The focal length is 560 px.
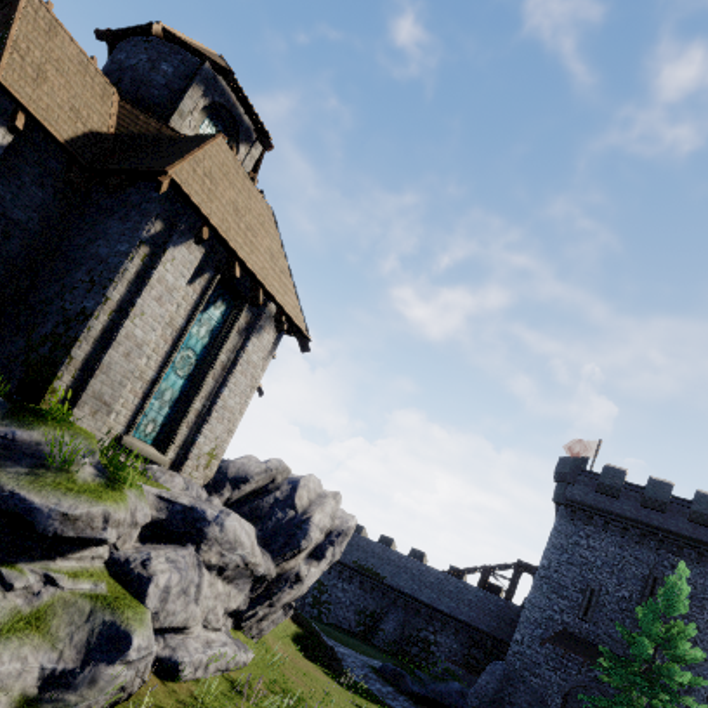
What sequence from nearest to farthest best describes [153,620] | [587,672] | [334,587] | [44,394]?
1. [153,620]
2. [44,394]
3. [587,672]
4. [334,587]

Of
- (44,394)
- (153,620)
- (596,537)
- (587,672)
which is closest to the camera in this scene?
(153,620)

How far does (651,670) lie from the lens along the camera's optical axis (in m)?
24.6

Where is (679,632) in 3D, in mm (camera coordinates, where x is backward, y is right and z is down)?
(-25212, 14729, 12779)

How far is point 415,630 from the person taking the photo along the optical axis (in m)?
39.2

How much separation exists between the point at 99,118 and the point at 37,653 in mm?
12949

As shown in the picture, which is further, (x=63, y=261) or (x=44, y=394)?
(x=63, y=261)

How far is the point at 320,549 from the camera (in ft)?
56.1

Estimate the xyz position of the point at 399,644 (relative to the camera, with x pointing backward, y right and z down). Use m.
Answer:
(-38.95, 3.31, 21.37)

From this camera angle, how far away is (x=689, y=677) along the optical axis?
22.9 m

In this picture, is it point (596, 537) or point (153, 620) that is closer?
point (153, 620)

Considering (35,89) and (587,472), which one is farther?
(587,472)

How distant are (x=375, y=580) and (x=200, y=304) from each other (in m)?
33.8

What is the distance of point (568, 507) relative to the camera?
1442 inches

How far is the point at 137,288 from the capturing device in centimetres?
1241

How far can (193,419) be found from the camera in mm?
14697

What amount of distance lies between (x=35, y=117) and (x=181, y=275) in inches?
176

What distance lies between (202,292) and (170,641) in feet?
27.1

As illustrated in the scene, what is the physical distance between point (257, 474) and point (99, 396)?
19.6 feet

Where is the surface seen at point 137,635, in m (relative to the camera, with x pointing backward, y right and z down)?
(-8.75, -3.68, 4.81)

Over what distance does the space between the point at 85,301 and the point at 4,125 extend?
4.17 metres

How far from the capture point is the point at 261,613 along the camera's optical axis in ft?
50.6

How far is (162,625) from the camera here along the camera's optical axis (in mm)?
10097
